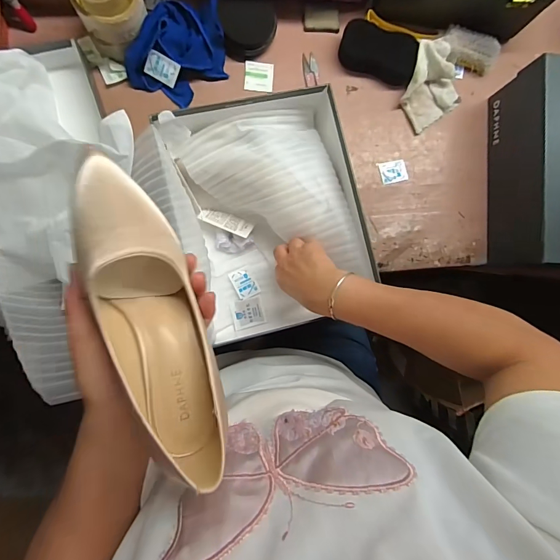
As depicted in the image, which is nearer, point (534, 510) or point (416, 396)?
point (534, 510)

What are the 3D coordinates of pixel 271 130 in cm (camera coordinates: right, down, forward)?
(-1.2, -19.7, 47.5)

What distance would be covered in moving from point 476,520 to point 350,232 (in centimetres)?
35.3

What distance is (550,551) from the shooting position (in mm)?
195

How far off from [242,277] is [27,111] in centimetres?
33.1

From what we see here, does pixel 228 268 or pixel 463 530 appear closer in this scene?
pixel 463 530

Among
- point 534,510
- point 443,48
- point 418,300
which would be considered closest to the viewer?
point 534,510

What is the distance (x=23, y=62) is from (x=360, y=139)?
496 millimetres

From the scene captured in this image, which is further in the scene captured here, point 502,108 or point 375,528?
point 502,108

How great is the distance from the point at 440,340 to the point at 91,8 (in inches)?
23.05

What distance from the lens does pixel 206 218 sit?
0.527m

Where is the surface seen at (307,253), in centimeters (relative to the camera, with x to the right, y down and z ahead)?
(3.5, -3.3, 45.6)

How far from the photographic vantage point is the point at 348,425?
11.81 inches

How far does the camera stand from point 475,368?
1.198 feet

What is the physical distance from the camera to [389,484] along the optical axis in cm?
24.3

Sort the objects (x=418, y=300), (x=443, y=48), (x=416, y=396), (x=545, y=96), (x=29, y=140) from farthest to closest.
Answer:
(x=416, y=396) → (x=443, y=48) → (x=545, y=96) → (x=29, y=140) → (x=418, y=300)

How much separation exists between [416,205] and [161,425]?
1.695 feet

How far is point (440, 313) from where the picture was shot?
1.247 ft

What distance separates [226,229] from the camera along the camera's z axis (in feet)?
1.732

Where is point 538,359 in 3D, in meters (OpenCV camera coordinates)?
(0.236, 0.073, 0.329)

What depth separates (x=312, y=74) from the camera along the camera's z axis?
58.3 centimetres

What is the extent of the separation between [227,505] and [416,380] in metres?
0.977

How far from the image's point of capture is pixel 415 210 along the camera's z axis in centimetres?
60.3
